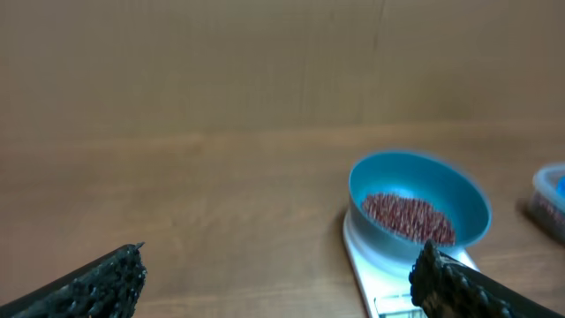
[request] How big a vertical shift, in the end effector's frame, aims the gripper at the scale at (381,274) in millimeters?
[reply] 212 mm down.
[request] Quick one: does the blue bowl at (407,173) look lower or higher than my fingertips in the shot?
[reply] Higher.
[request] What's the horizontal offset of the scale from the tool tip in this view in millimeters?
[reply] 123 mm to the right.
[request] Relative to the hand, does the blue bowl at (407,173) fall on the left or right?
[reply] Right.
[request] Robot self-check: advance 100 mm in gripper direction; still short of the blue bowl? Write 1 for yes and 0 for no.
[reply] 1
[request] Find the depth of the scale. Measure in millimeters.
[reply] About 356 mm.
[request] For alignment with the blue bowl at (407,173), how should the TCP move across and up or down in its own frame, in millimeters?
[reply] 186 mm to the right; 135 mm down.
